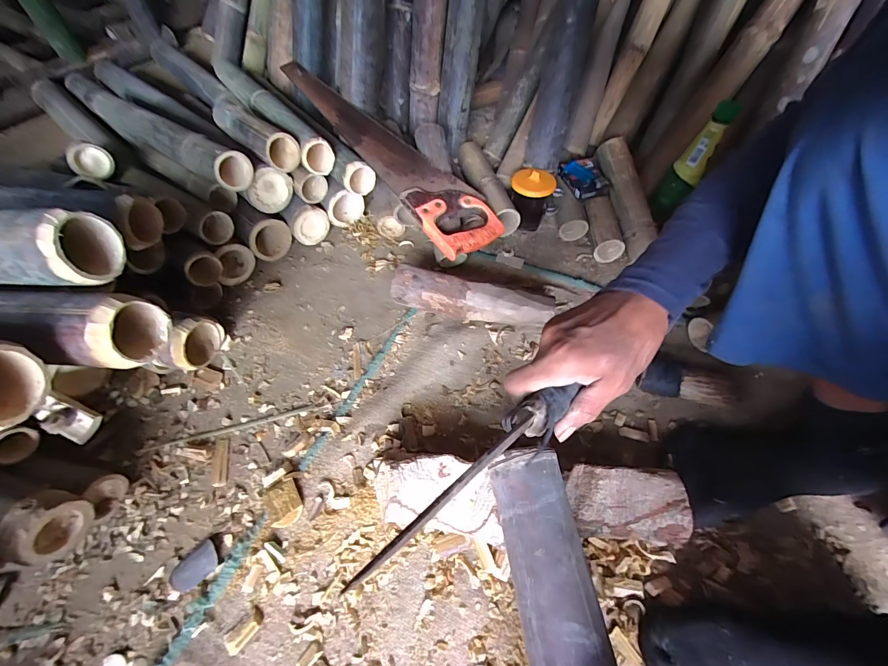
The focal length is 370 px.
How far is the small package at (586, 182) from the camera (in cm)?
70.5
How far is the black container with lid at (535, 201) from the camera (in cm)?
70.4
